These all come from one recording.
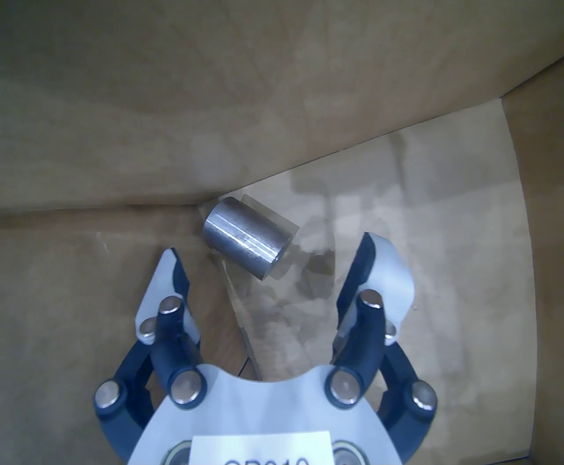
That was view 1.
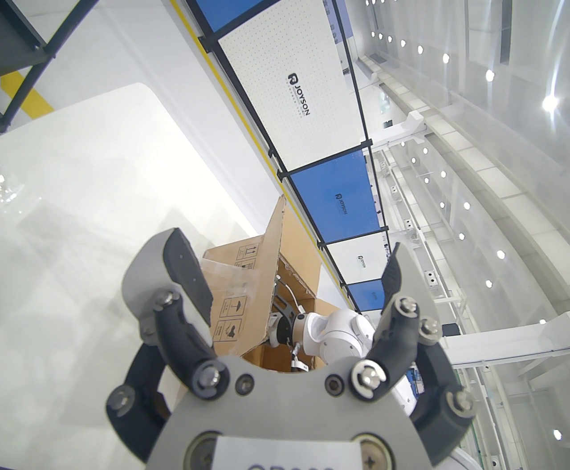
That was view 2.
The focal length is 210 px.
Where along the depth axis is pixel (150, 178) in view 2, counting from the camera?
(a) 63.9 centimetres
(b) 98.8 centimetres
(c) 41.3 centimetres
(c) 41.3 centimetres
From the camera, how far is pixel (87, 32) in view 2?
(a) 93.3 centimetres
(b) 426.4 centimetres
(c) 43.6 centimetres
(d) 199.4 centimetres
(a) 93.3 centimetres
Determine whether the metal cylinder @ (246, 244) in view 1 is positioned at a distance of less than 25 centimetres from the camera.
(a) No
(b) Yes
(b) Yes
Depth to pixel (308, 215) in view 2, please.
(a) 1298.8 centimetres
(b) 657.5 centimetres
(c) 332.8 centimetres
(c) 332.8 centimetres
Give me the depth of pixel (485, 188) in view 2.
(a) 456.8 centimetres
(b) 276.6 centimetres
(a) 456.8 centimetres
